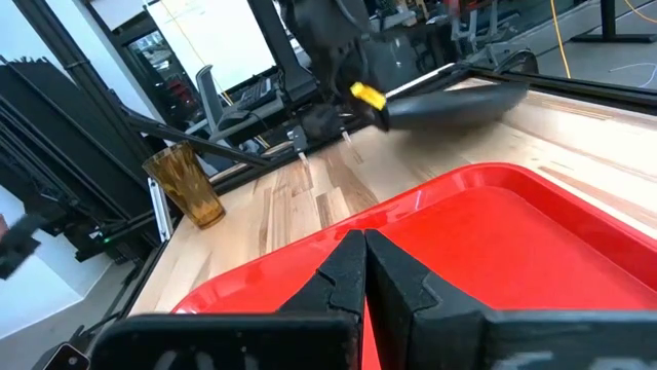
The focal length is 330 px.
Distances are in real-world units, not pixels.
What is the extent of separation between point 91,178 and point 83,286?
102.7 centimetres

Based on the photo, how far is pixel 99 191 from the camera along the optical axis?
254.7 centimetres

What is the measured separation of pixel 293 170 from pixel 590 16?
400.9 cm

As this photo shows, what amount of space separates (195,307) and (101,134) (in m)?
3.00

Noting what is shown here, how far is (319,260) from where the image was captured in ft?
1.35

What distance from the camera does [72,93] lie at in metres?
2.68

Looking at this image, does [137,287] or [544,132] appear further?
[137,287]

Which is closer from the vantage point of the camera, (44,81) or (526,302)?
(526,302)

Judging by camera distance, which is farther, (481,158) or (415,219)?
(481,158)

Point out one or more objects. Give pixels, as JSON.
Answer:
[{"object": "plate", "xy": [452, 102]}]

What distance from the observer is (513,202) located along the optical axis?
1.156ft

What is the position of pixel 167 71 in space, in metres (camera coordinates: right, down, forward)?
(-1.726, -1.179, 3.446)

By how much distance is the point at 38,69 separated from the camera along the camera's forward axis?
2522 millimetres

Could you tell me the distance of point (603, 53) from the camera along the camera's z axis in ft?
8.48

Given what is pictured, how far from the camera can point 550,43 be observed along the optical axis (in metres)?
3.12

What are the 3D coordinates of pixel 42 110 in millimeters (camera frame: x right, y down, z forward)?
(-2127, -543, 2411)

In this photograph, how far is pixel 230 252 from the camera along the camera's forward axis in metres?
0.52

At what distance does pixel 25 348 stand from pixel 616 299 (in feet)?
11.66
